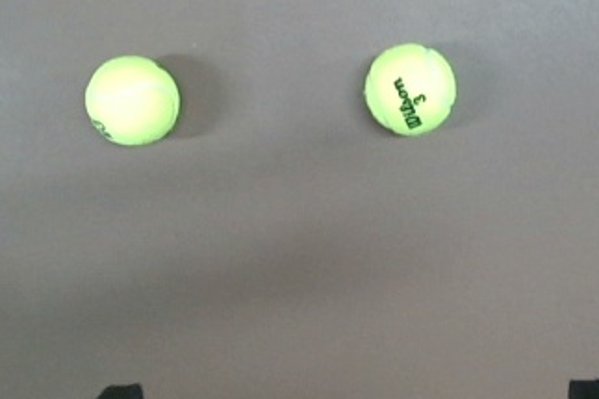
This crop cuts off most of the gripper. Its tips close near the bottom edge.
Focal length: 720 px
### How far from the tips of my gripper is the fuzzy yellow-green tennis ball at 130,97? Tell me briefly.
That's about 41.0 cm.

